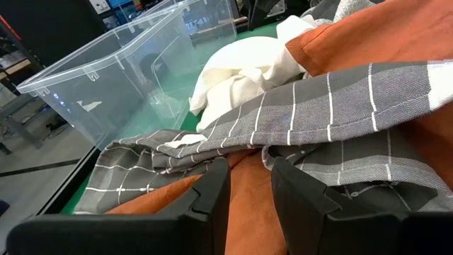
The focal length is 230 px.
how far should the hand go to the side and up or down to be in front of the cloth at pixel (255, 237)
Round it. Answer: Go 0 inches to the right and 2 inches down.
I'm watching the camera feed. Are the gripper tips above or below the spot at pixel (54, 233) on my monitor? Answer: In the photo, the gripper tips are above the spot at pixel (54, 233).
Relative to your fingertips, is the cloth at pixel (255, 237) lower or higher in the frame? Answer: The cloth at pixel (255, 237) is lower in the frame.
